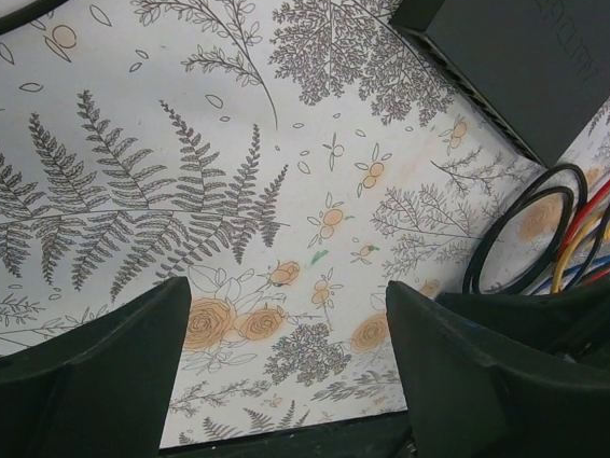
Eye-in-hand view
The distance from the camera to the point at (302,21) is 18 centimeters.
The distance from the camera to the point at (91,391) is 7 centimeters.
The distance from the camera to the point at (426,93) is 23 centimeters.
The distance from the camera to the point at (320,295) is 28 centimeters.
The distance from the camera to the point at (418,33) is 19 centimeters.
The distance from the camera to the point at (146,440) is 10 centimeters.
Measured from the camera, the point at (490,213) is 32 centimeters away.
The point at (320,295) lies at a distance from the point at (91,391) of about 21 centimeters.
